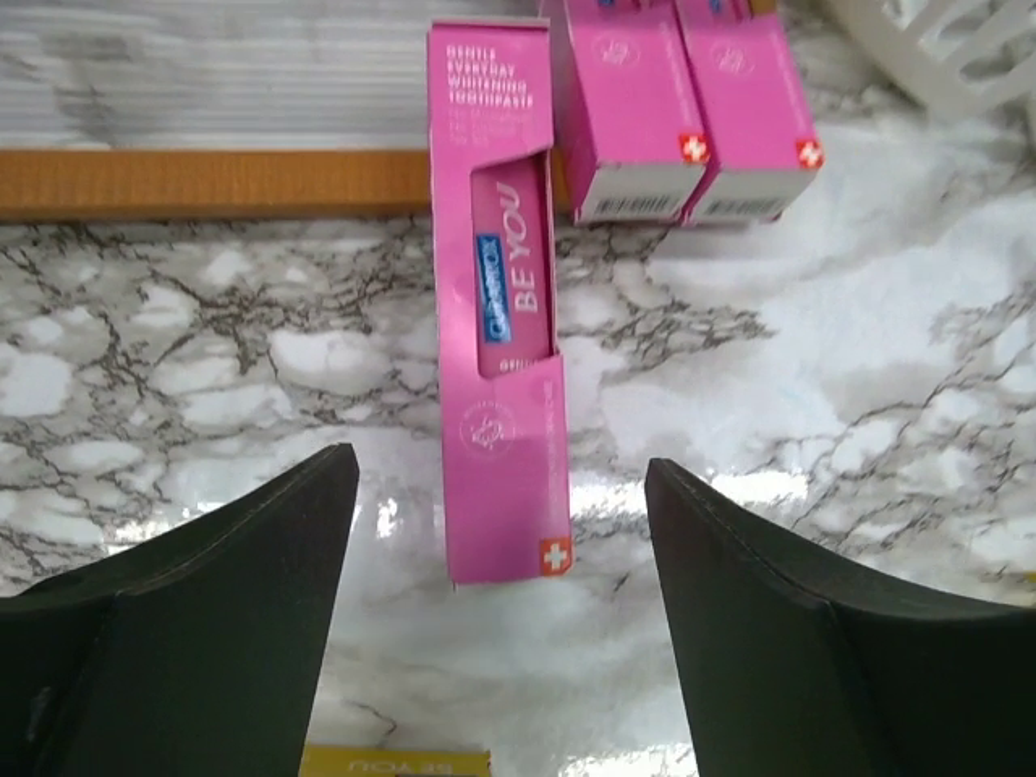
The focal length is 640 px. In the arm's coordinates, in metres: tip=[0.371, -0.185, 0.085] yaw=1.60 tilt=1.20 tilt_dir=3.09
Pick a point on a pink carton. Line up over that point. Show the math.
Pink carton: pixel (491, 117)
Where the gripper would land: (481, 494)
Offset right in the picture ≈ -0.001 m
Offset up in the picture ≈ 0.105 m
Picture right, in the arm's axes = (cos(yaw), sin(yaw)) = (cos(1.60), sin(1.60)) = (-0.029, 1.000)
Picture up, in the arm's axes = (-sin(yaw), cos(yaw)) = (-1.000, -0.029)
Move = offset right × picture right + offset up × picture up = -0.001 × (-0.029, 1.000) + 0.105 × (-1.000, -0.029) = (-0.105, -0.004) m
Goal = tip + move = (0.371, -0.185) + (-0.105, -0.004) = (0.266, -0.189) m
Length of the move = √((-0.105)² + (-0.004)²) = 0.105 m
Lined up to begin with (within 0.02 m)? 0.105 ≥ 0.02, so no
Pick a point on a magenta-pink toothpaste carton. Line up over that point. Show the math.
Magenta-pink toothpaste carton: pixel (764, 144)
Where the gripper would land: (481, 494)
Offset right in the picture ≈ 0.084 m
Offset up in the picture ≈ 0.107 m
Picture right, in the arm's axes = (cos(yaw), sin(yaw)) = (cos(1.60), sin(1.60)) = (-0.029, 1.000)
Picture up, in the arm's axes = (-sin(yaw), cos(yaw)) = (-1.000, -0.029)
Move = offset right × picture right + offset up × picture up = 0.084 × (-0.029, 1.000) + 0.107 × (-1.000, -0.029) = (-0.109, 0.081) m
Goal = tip + move = (0.371, -0.185) + (-0.109, 0.081) = (0.262, -0.104) m
Length of the move = √((-0.109)² + 0.081²) = 0.136 m
Lined up to begin with (within 0.02 m)? 0.136 ≥ 0.02, so no
